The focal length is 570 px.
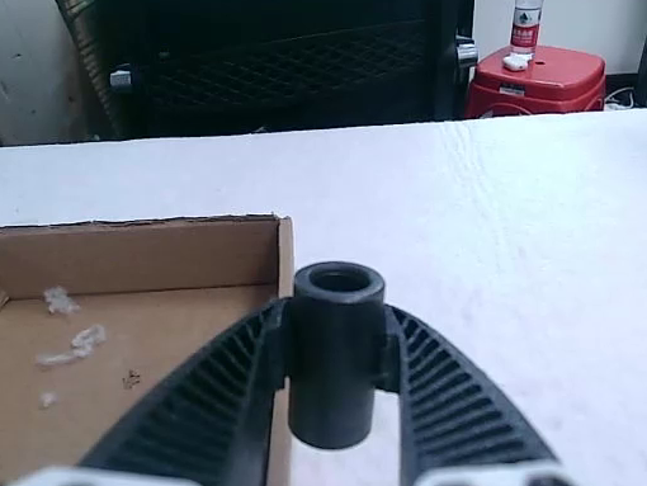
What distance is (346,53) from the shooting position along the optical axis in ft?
2.672

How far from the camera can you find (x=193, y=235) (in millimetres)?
325

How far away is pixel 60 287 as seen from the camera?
0.341 meters

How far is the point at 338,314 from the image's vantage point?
124 millimetres

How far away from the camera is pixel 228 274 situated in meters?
0.337

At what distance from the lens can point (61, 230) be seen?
1.071 feet
